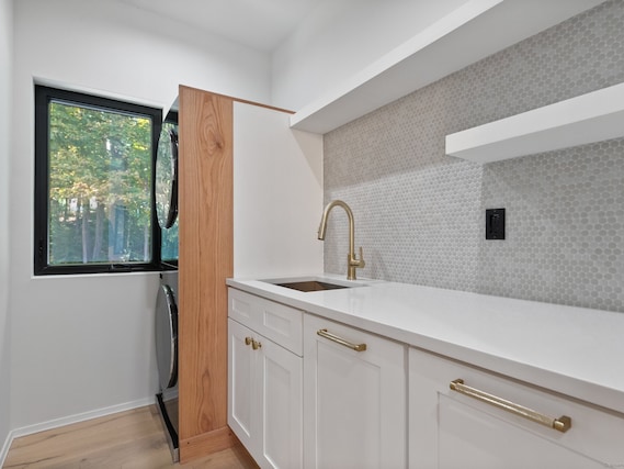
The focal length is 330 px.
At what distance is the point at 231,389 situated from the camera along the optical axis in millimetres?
1665

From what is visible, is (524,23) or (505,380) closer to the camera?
(505,380)

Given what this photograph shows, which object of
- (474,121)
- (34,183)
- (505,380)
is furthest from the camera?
(34,183)

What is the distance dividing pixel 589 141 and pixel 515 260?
1.37ft

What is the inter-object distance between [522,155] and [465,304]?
21.4 inches

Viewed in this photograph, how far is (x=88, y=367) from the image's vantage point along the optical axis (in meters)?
2.02

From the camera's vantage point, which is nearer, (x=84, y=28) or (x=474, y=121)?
(x=474, y=121)

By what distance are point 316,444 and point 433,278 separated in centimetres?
80

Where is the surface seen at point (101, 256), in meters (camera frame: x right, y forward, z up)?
(-1.36, 2.14, -0.14)

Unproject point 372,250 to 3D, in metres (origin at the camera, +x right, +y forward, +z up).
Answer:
(0.32, 1.76, -0.09)

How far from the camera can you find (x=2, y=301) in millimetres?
1638

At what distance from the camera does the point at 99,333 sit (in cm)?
205

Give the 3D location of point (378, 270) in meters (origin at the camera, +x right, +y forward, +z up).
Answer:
(0.35, 1.73, -0.19)

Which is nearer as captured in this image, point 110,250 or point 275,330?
point 275,330

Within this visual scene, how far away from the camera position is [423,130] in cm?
148

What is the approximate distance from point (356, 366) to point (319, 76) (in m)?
1.87

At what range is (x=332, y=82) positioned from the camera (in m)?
2.05

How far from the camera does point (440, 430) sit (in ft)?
2.26

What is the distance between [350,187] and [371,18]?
0.88 metres

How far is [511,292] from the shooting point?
1.17 meters

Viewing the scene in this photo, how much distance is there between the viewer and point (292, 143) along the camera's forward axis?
1.98 meters

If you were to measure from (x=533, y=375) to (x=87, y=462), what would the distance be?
2.03 metres

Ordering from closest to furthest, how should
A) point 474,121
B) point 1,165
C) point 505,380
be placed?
1. point 505,380
2. point 474,121
3. point 1,165
